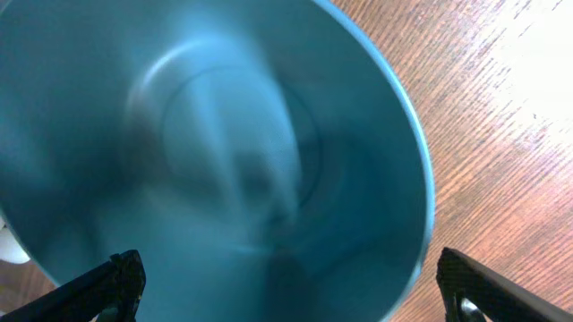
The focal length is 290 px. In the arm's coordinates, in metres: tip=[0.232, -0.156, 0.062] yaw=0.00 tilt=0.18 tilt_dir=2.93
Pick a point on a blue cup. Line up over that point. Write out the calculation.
Blue cup: pixel (213, 147)
Spot straight below the gripper: (306, 175)
Gap right in the picture ~ -0.053 m
Gap up in the picture ~ 0.013 m
Picture right, in the arm's axes = (cos(yaw), sin(yaw)) = (cos(0.00), sin(0.00)) = (1.000, 0.000)
Picture up, in the arm's axes = (-sin(yaw), cos(yaw)) = (0.000, 1.000)
Move = gap right * picture right + gap up * picture up = -0.053 * (1.000, 0.000) + 0.013 * (0.000, 1.000) = (-0.053, 0.013) m
New position = tip + move = (0.232, -0.156) + (-0.053, 0.013) = (0.179, -0.143) m
Length of the move = sqrt((-0.053)**2 + 0.013**2) = 0.055 m
Lined up already (within 0.02 m)? 0.055 >= 0.02, so no
